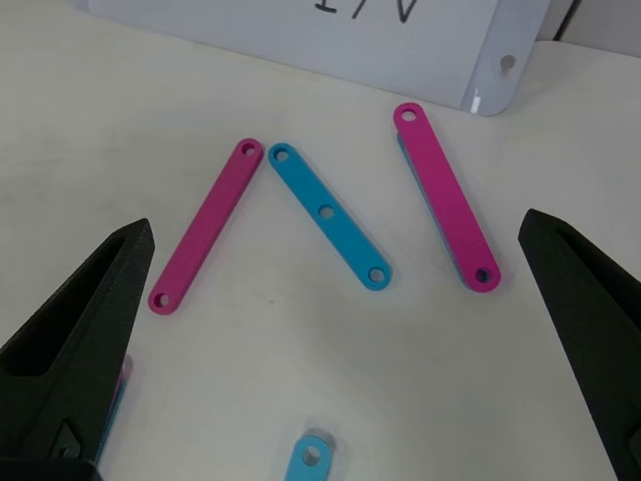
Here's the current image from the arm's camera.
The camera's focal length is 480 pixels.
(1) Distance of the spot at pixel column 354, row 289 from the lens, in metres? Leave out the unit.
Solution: 0.284
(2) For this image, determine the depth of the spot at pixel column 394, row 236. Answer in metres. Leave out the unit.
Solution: 0.294
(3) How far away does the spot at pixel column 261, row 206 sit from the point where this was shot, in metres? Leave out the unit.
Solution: 0.307
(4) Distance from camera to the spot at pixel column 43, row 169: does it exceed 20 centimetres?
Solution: yes
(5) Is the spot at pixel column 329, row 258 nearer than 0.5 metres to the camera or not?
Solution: yes
